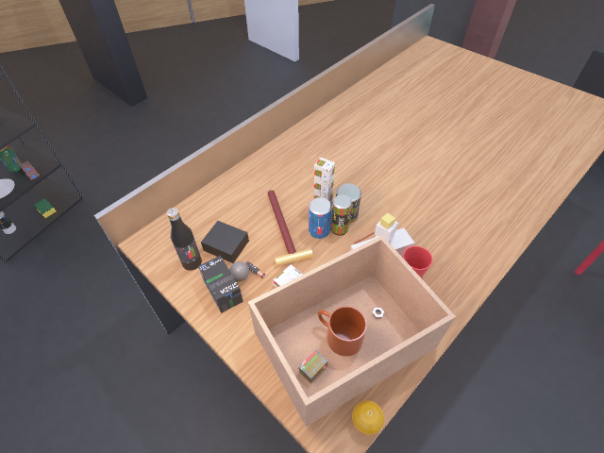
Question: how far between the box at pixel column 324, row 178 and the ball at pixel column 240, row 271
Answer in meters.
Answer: 0.362 m

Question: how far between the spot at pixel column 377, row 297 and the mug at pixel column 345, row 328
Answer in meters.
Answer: 0.132 m

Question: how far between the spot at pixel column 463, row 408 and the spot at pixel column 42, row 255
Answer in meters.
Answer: 2.054 m

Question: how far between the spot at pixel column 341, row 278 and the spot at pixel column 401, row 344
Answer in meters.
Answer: 0.261 m

